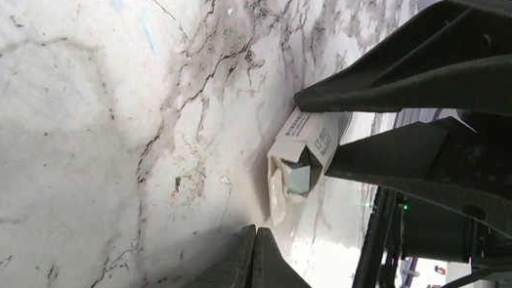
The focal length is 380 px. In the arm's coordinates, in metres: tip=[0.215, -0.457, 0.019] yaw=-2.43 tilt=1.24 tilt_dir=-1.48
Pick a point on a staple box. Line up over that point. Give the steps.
Staple box: at (306, 148)
Where the gripper would land: (243, 234)
Offset right in the picture: about 0.021 m
Offset up in the picture: about 0.036 m
Picture right, in the arm's axes = (cos(yaw), sin(yaw)) = (cos(-2.43), sin(-2.43)) = (-0.757, -0.653)
Picture up, in the arm's axes = (-sin(yaw), cos(yaw)) = (0.653, -0.757)
Move = offset right * picture right + offset up * picture up = 0.021 * (-0.757, -0.653) + 0.036 * (0.653, -0.757) = (0.008, -0.041) m
Target = tip + move = (0.215, -0.457) + (0.008, -0.041) = (0.223, -0.498) m
Length of the move = sqrt(0.008^2 + (-0.041)^2) = 0.042 m
Already lined up (within 0.02 m)? 0.042 >= 0.02, so no
